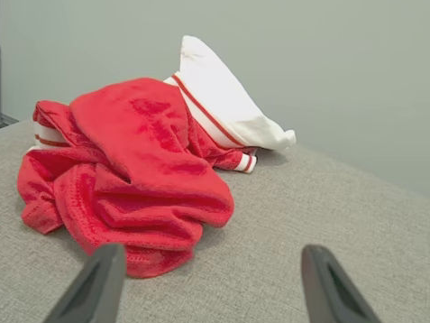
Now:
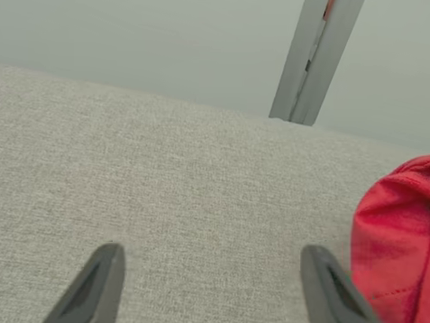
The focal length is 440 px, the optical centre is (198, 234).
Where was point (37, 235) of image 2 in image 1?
[341, 252]
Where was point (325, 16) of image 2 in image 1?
out of view
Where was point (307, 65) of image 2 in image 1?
out of view
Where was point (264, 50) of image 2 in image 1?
out of view
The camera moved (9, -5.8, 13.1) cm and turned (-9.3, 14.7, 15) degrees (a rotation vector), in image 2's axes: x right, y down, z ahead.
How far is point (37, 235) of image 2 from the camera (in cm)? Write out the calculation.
Match in image 1: (341, 252)
Lens distortion: small
Corrected for the turn = (341, 252) rotated by (9.3, -14.7, -15) degrees = (216, 160)
Parallax in x = 216 - 37 = 179 px
Pixels from centre = 216 - 198 = 18 px
Depth = (focal length · move right - pixels from centre · move ahead) / parallax = (440 · 9 - 18 · 13.1) / 179 = (3960 - 235.8) / 179 = 3724.2 / 179 = 20.8 cm
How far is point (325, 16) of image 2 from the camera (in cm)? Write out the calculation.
Match in image 1: out of view, so can't triangulate
Estimated depth ≈ 60.1 cm
